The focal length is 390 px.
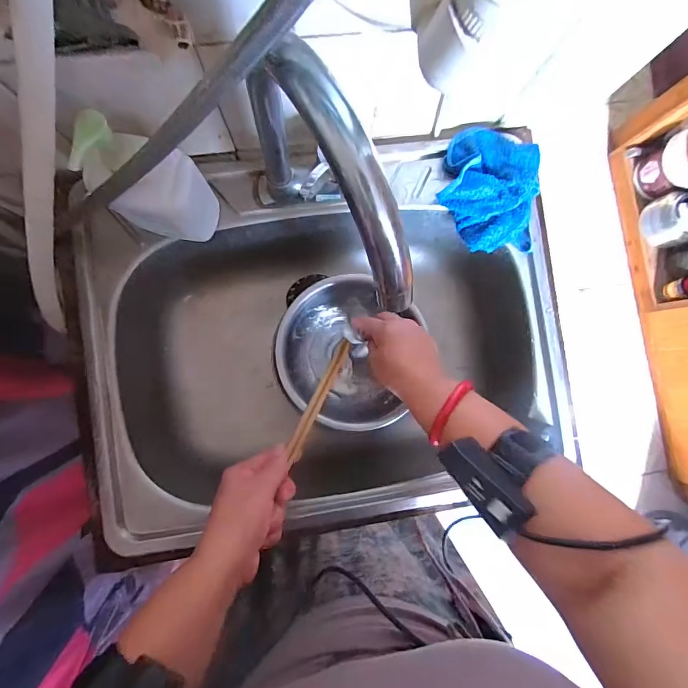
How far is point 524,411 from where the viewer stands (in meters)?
0.466

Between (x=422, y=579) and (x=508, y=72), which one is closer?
(x=422, y=579)

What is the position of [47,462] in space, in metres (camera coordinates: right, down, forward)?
(-0.355, 0.141, 0.472)

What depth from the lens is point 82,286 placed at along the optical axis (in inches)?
16.72

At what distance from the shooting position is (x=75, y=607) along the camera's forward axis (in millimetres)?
513

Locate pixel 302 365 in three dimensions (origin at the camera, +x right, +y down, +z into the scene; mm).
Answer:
(-53, 27, 492)

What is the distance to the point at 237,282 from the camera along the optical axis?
1.858 ft

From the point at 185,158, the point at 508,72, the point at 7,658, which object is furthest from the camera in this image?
the point at 508,72

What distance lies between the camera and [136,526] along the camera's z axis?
417 mm

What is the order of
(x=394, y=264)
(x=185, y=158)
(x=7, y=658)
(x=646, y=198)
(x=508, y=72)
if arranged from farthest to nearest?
(x=508, y=72) > (x=646, y=198) > (x=7, y=658) > (x=185, y=158) > (x=394, y=264)

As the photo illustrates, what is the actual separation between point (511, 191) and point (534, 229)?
0.181 feet

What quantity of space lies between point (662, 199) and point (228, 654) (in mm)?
1363

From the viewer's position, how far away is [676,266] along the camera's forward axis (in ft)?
3.557

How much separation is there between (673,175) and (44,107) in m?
1.352

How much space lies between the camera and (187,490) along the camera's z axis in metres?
0.533

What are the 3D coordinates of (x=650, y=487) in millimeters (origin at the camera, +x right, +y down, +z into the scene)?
(894, 418, 1151)

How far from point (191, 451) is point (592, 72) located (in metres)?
1.447

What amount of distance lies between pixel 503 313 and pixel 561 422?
14.5 cm

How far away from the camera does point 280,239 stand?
0.570 meters

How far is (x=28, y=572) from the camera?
44.7 cm

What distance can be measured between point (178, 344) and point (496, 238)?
429mm

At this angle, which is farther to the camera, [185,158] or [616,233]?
[616,233]

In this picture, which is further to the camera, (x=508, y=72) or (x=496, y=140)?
(x=508, y=72)
